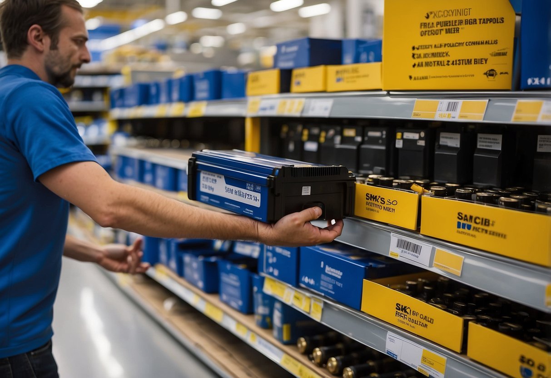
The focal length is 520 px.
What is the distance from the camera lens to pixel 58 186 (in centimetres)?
130

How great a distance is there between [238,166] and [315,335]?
3.01ft

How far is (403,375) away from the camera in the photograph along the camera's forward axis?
1806 mm

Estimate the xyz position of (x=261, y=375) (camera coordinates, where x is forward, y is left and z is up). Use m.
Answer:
(2.50, 0.07, -0.89)

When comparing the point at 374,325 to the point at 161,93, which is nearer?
the point at 374,325

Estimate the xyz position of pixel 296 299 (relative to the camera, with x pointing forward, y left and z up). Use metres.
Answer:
(2.00, -0.08, -0.43)

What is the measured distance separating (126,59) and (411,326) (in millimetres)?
6437

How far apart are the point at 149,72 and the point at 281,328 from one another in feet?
12.4

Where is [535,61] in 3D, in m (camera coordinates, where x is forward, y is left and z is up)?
(1.20, -0.60, 0.29)

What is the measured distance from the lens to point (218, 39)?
17906mm

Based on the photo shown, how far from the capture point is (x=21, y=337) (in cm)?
154

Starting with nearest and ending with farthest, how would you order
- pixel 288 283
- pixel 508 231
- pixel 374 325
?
pixel 508 231
pixel 374 325
pixel 288 283

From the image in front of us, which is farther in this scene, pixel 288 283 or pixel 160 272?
pixel 160 272

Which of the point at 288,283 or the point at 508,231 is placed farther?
the point at 288,283

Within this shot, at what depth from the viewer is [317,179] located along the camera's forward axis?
1.49m

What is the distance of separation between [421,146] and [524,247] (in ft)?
2.07

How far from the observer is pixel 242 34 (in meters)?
16.5

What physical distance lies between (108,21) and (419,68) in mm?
14899

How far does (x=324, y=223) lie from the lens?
2.10 m

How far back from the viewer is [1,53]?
8.15 m

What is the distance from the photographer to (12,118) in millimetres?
1348

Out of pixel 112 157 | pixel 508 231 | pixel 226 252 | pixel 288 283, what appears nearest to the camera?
pixel 508 231

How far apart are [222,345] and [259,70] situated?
153cm
